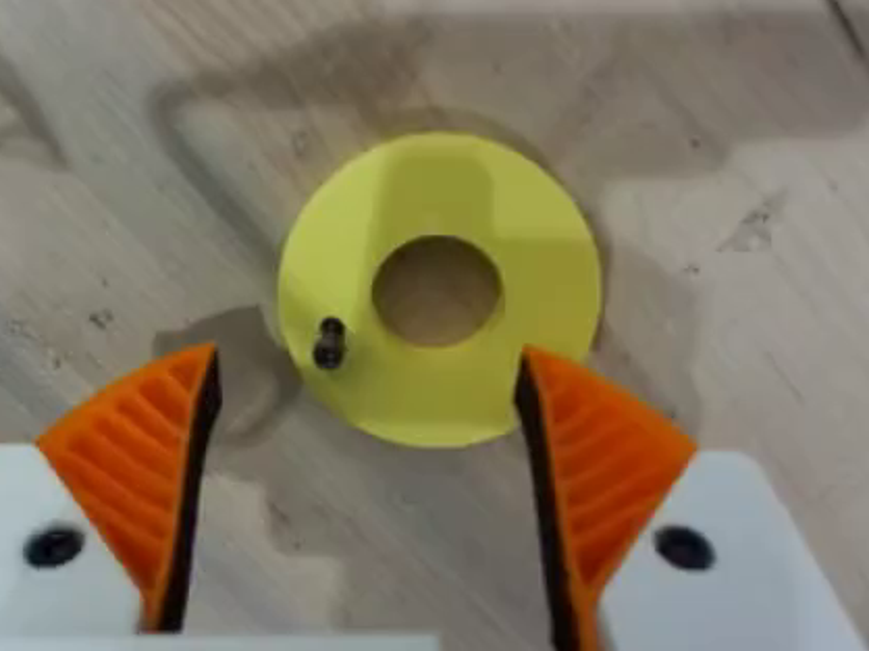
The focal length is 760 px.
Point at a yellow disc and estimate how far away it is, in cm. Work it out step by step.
Position in the image: (437, 184)
Opposite edges: (324, 400), (547, 176)
Span in pixels = √((547 - 324)² + (400 - 176)²) = 316 px
Real span ≈ 8.9 cm
Depth = focal length · real span / span in pixels = 760 · 8.9 / 316 = 21.4 cm
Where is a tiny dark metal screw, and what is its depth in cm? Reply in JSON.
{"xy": [331, 342], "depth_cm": 20.7}
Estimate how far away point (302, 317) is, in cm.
21.8
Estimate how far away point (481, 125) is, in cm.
21.6
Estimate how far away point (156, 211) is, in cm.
22.7
